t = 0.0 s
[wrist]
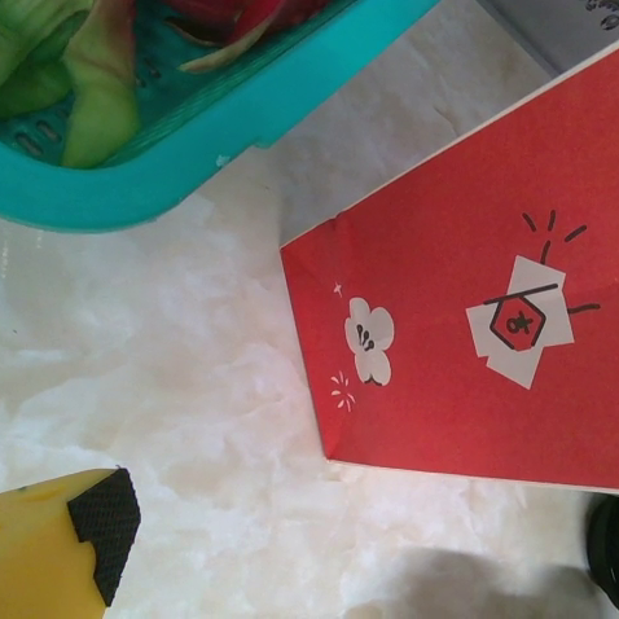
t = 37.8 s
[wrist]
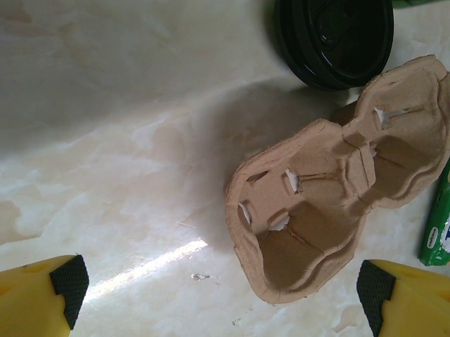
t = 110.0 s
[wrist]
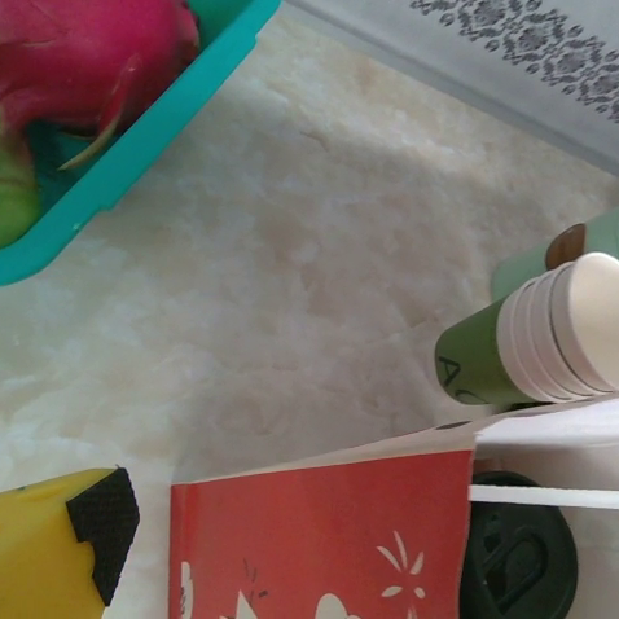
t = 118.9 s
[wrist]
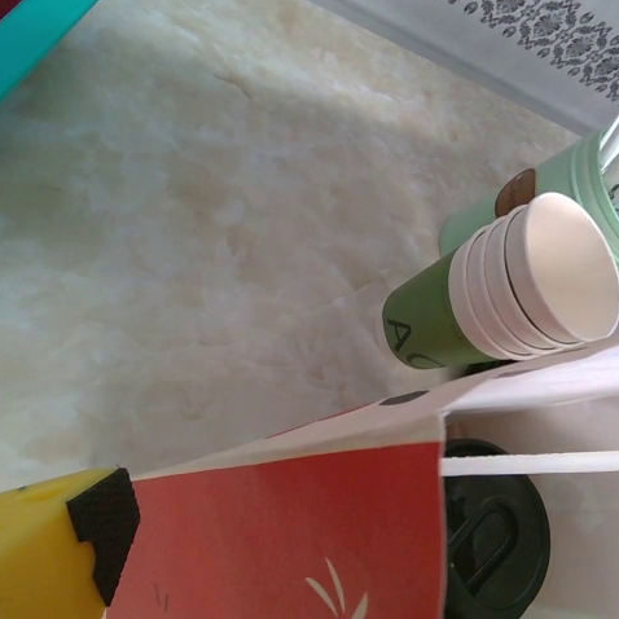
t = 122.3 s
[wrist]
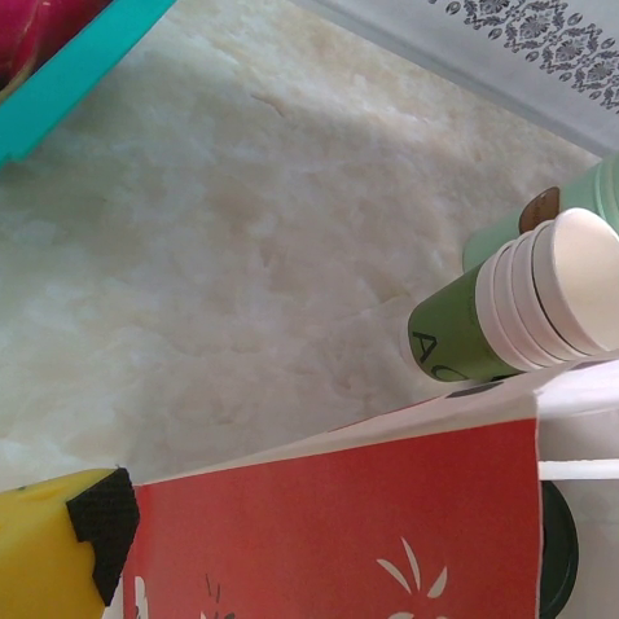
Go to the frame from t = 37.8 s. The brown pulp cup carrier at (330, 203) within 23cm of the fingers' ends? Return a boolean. true
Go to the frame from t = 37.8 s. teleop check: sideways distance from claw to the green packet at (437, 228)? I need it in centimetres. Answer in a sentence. With respect to the gripper tips, the lateral displacement of the green packet at (437, 228) is 23.0cm to the right.
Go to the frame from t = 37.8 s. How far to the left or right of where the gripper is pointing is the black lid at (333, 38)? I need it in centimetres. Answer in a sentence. The left-right offset of the black lid at (333, 38) with respect to the end effector is 7.7cm to the right.
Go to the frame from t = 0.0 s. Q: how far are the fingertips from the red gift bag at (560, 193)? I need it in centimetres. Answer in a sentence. The separation between the fingertips and the red gift bag at (560, 193) measures 9.2cm.
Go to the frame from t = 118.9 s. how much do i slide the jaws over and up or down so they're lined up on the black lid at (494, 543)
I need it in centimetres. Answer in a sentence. In its own frame, the gripper should go toward the black lid at (494, 543) by 5.0cm to the right and 12.5cm down.
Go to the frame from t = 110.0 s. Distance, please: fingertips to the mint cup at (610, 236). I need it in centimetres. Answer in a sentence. The mint cup at (610, 236) lies roughly 34.7cm from the fingertips.
